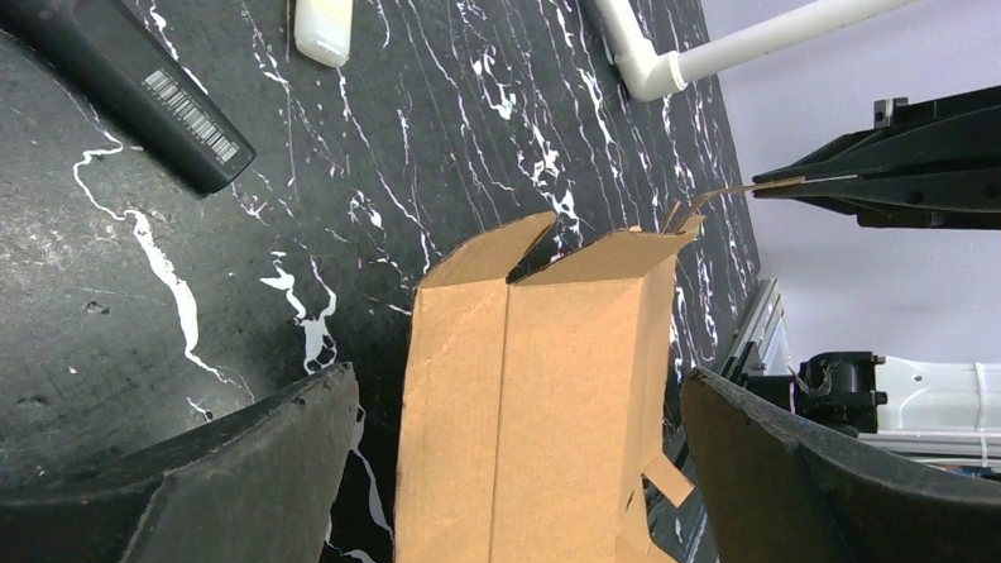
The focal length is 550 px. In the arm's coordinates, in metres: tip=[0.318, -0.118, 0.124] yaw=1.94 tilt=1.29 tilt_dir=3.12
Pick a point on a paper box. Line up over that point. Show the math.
Paper box: pixel (530, 448)
Spot straight below the gripper: (403, 381)
Offset right in the picture ≈ 0.053 m
Offset up in the picture ≈ -0.023 m
Picture right, in the arm's axes = (cos(yaw), sin(yaw)) = (cos(1.94), sin(1.94)) = (-0.361, 0.933)
Picture up, in the arm's axes = (-sin(yaw), cos(yaw)) = (-0.933, -0.361)
Move = offset right × picture right + offset up × picture up = 0.053 × (-0.361, 0.933) + (-0.023) × (-0.933, -0.361) = (0.002, 0.058) m
Target = tip + move = (0.318, -0.118) + (0.002, 0.058) = (0.320, -0.060) m
Length of the move = √(0.002² + 0.058²) = 0.058 m
Lined up already (within 0.02 m)? 0.058 ≥ 0.02, so no
